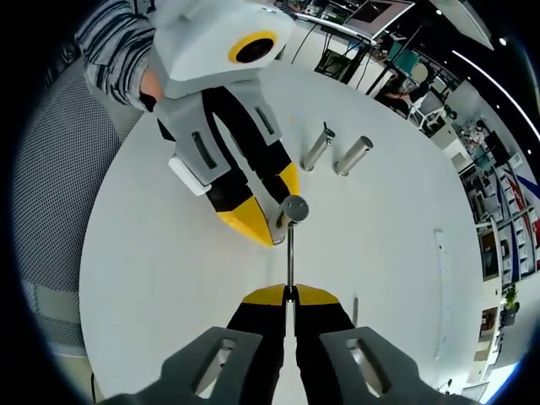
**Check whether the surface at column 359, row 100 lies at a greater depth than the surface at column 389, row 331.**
yes

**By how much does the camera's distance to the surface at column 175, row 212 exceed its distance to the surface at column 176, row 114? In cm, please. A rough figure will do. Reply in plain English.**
The difference in camera distance, the surface at column 175, row 212 minus the surface at column 176, row 114, is 7 centimetres.

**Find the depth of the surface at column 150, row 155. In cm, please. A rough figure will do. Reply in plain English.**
The distance from the camera to the surface at column 150, row 155 is 17 centimetres.

